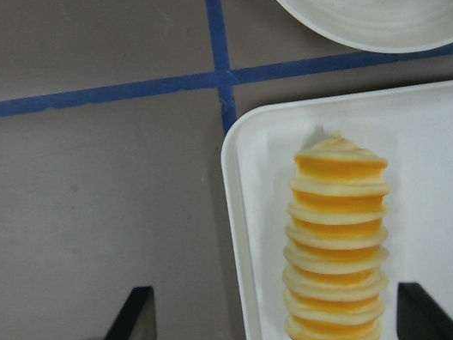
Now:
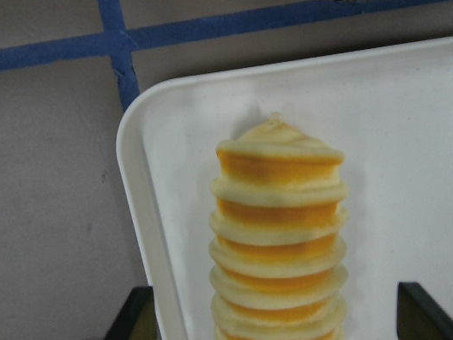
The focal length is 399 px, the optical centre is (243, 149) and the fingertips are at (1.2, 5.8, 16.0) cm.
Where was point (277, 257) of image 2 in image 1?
[341, 233]
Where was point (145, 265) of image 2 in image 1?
[235, 245]
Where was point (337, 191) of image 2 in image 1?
[384, 187]
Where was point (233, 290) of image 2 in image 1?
[305, 260]
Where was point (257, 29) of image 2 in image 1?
[324, 71]
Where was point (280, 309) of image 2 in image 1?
[342, 274]
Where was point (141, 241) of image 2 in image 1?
[234, 226]
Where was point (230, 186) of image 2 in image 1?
[307, 182]
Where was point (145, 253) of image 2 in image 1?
[236, 235]
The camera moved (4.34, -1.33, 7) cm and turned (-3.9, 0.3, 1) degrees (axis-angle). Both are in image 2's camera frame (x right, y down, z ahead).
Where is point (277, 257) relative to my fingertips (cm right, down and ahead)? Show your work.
Same point in image 1: (341, 233)
Lens distortion: small
Without the rotation = (341, 233) rotated by (3.9, -0.3, -1) degrees = (339, 203)
Parallax in x = 339 - 277 = 62 px
Pixels from centre = 339 - 243 = 96 px
Depth = (focal length × move right - pixels from centre × move ahead) / parallax = (399 × 4.34 - 96 × 7) / 62 = (1731.66 - 672) / 62 = 1059.66 / 62 = 17.1 cm
Right of the camera = (x - centre x) × depth / focal length = (277 - 243) × 17.1 / 399 = 1.5 cm
Down from the camera = (y - centre y) × depth / focal length = (257 - 149) × 17.1 / 399 = 4.6 cm
Offset = (right, down, depth) - fingertips = (1.5, 4.6, 17.1) - (1.2, 5.8, 16.0) = (0.3, -1.2, 1.1) cm
Between the fingers? maybe
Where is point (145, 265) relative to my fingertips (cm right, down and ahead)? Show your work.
Same point in image 1: (235, 245)
Lens distortion: small
Without the rotation = (235, 245) rotated by (3.9, -0.3, -1) degrees = (234, 217)
Parallax in x = 234 - 145 = 89 px
Pixels from centre = 234 - 243 = -9 px
Depth = (focal length × move right - pixels from centre × move ahead) / parallax = (399 × 4.34 - (-9) × 7) / 89 = (1731.66 - (-63)) / 89 = 1794.66 / 89 = 20.2 cm
Right of the camera = (x - centre x) × depth / focal length = (145 - 243) × 20.2 / 399 = -5.0 cm
Down from the camera = (y - centre y) × depth / focal length = (265 - 149) × 20.2 / 399 = 5.9 cm
Offset = (right, down, depth) - fingertips = (-5.0, 5.9, 20.2) - (1.2, 5.8, 16.0) = (-6.2, 0.1, 4.2) cm
Between the fingers? no
